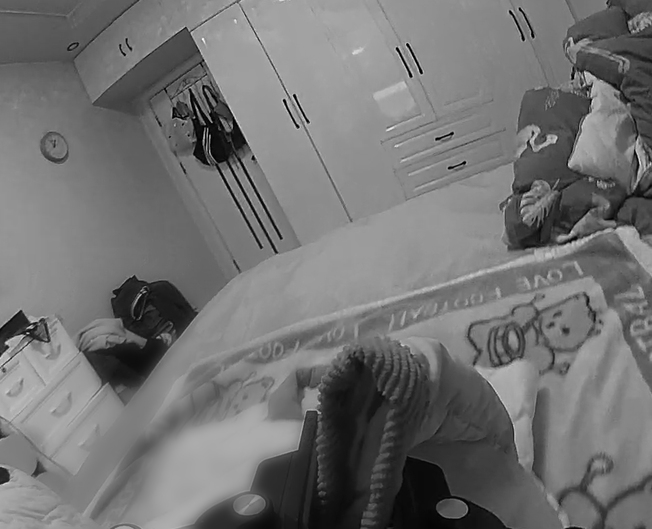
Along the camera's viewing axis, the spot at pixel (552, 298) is 0.60 metres out.
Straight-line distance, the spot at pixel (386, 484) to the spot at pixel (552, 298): 0.63 metres.
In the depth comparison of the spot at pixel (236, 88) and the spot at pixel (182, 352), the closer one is the spot at pixel (182, 352).
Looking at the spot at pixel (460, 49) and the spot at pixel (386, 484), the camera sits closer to the spot at pixel (386, 484).
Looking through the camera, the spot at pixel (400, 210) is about 1.68 metres away.
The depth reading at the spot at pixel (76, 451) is 1.40 metres.
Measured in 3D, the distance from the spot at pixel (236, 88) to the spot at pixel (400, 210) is 1.64 metres.
